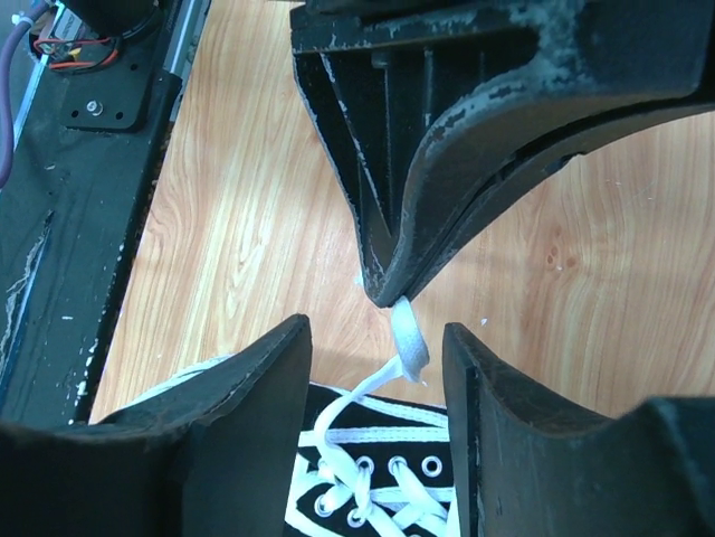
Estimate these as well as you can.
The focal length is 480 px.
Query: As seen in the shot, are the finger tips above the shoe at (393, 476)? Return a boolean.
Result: True
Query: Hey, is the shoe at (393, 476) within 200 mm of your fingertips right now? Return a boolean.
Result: True
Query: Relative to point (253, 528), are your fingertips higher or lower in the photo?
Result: Higher
